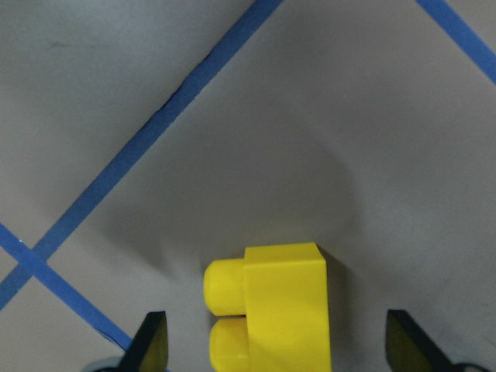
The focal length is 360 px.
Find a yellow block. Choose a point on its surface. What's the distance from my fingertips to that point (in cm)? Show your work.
Where the fingertips would meet: at (277, 315), depth ≈ 16.0 cm
Yellow block: at (276, 286), depth ≈ 15.0 cm
Ahead = object depth - fingertip depth = 15.0 - 16.0 = -1.0 cm
Right of the fingertips ≈ -0.1 cm
Down from the fingertips ≈ -1.6 cm
Straight-line distance = sqrt(ahead^2 + right^2 + down^2) = sqrt((-1.0)^2 + (-0.1)^2 + (-1.6)^2) = 1.9 cm
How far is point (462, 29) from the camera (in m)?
0.17
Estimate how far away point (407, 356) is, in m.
0.12
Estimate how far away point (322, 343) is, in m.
0.15
